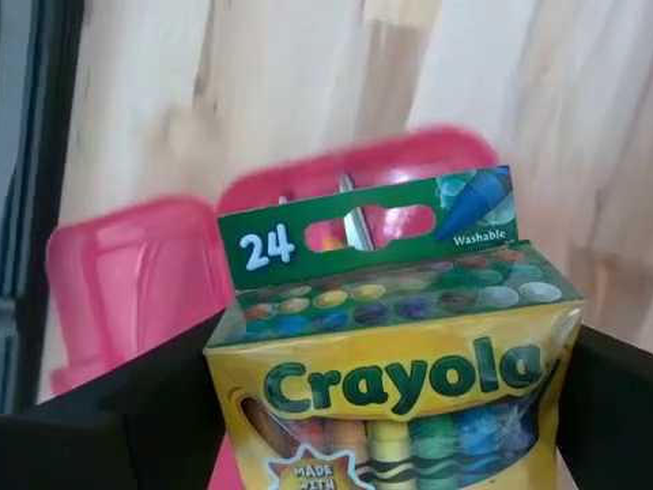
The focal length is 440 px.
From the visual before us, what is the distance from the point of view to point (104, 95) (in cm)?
29.5

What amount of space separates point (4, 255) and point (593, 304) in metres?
0.38

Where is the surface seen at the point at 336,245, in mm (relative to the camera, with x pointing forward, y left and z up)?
(101, -2, 0)

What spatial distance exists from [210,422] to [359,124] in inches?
7.30

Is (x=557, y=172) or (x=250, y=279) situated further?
(x=557, y=172)

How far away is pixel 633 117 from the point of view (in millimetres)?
191

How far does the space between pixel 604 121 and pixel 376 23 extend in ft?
0.40

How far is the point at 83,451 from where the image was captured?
5.0cm

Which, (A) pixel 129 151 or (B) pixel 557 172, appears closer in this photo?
(B) pixel 557 172

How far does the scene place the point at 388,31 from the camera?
8.91 inches

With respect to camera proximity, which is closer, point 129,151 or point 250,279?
point 250,279

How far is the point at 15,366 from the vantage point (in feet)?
1.08

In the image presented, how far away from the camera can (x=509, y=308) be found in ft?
0.25

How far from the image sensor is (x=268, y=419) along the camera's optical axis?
0.268 feet

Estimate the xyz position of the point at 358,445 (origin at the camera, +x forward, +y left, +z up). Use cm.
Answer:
(8.0, -0.6, -3.7)

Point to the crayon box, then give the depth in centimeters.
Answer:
(395,361), 7.8 centimeters

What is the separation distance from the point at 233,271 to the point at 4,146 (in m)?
0.30

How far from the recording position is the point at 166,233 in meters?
0.28
